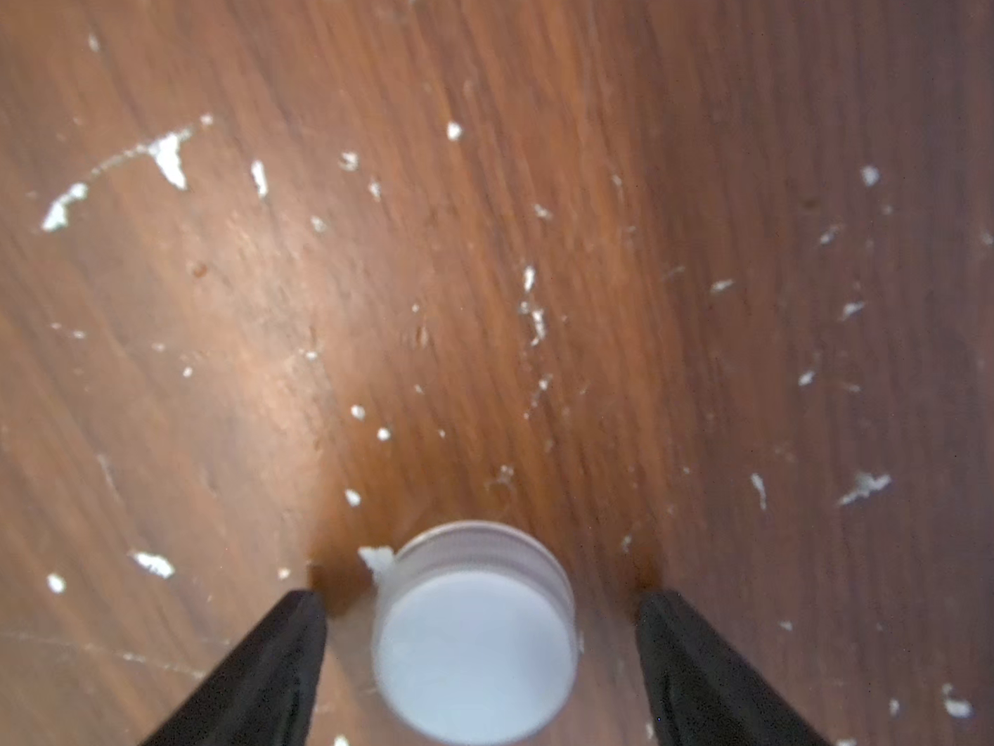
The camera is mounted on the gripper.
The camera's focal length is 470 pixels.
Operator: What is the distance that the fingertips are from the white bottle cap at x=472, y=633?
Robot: That's about 0.8cm.
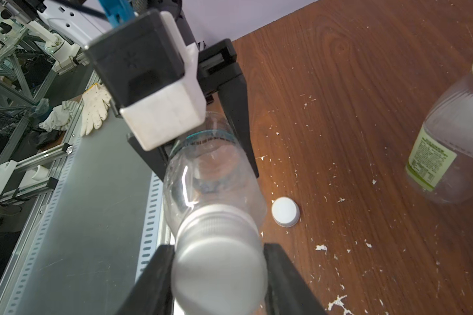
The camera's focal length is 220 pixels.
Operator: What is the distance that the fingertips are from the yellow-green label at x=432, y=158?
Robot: That's about 25.8cm.
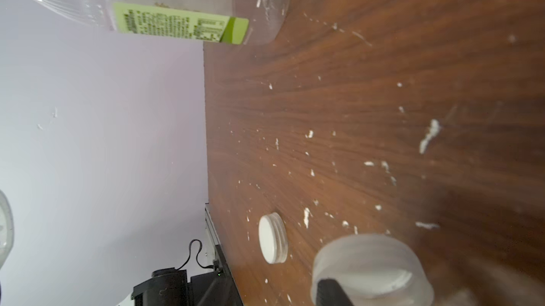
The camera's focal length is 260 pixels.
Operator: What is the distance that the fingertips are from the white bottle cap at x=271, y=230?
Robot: That's about 12.7cm.
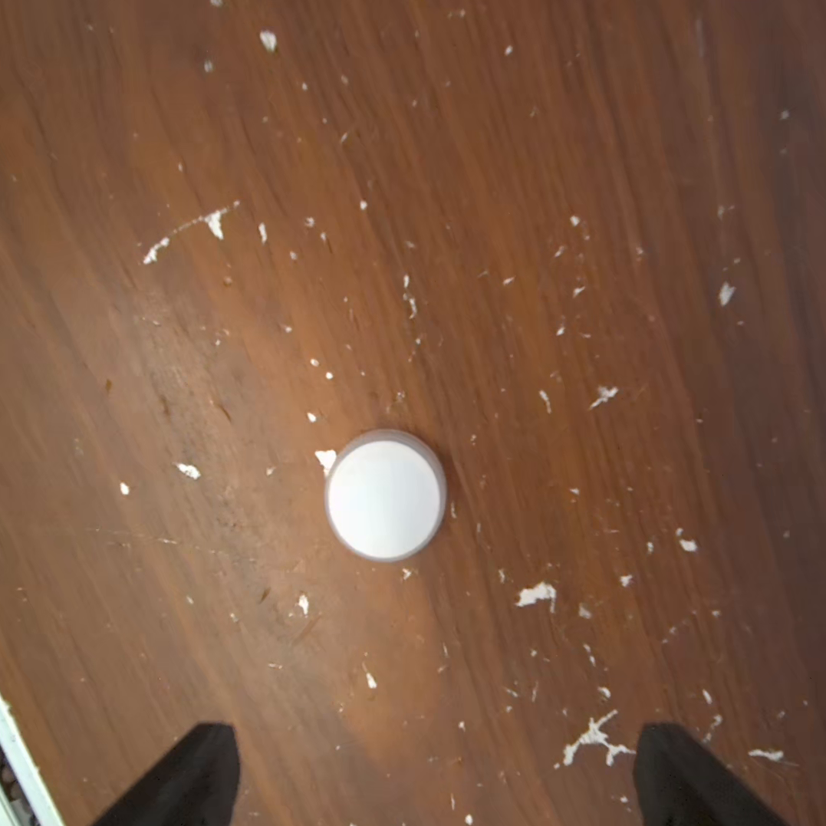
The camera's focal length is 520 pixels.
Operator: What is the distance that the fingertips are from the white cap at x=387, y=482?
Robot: That's about 9.0cm.
